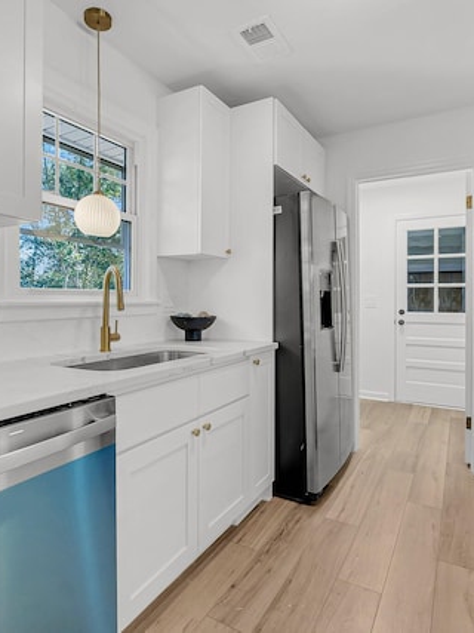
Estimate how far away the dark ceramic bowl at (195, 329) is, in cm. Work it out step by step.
Edge pixels: (169, 317), (216, 317)
Real span ≈ 27.8 cm
Apparent span = 216 − 169 = 47 px
Focal length ≈ 420 px
Depth = focal length × real span ÷ apparent span = 420 × 27.8 ÷ 47 = 248.4 cm
